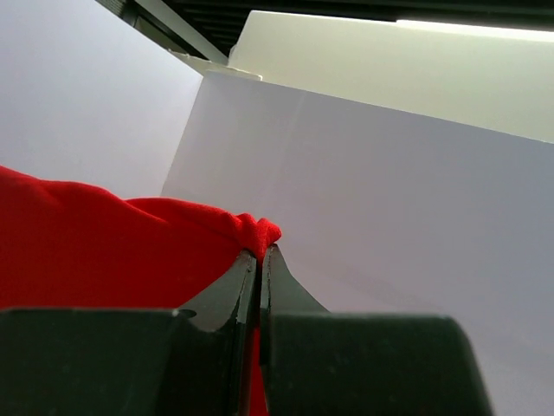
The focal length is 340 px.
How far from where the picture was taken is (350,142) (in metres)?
0.88

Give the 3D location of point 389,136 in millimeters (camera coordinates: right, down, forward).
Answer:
(278, -189, 834)

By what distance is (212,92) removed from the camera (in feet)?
3.62

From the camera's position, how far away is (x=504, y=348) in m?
0.68

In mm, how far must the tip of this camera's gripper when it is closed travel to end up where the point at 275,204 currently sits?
806

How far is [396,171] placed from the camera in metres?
0.82

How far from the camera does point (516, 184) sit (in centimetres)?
70.5

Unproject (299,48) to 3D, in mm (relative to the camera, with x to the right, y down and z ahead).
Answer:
(67, -488, 1003)

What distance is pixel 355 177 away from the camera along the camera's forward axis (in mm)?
862

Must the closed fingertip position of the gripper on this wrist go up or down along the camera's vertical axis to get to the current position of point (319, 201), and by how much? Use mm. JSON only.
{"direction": "up", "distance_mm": 47}

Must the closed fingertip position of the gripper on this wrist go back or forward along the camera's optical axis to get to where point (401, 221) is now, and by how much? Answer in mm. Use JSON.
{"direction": "forward", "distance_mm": 650}

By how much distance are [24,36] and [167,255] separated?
2.634 feet

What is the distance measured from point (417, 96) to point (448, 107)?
0.263 feet

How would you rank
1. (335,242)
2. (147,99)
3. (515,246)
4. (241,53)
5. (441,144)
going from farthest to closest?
(241,53), (147,99), (335,242), (441,144), (515,246)

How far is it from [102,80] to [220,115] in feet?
1.14

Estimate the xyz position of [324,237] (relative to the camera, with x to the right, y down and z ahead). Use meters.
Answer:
(0.122, 0.062, 0.881)

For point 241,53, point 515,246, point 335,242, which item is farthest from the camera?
point 241,53

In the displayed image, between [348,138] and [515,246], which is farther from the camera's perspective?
[348,138]

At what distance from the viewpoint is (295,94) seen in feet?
3.17

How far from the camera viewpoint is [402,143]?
2.685ft

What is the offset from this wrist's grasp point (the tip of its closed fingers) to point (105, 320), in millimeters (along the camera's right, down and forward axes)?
(-11, -6, -116)

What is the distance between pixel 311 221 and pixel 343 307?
0.23m

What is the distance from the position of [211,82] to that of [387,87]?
56.2 centimetres

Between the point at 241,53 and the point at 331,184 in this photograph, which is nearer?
the point at 331,184

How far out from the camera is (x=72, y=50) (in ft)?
2.55

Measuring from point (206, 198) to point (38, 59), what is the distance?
0.53m

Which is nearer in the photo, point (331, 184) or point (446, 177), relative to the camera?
point (446, 177)
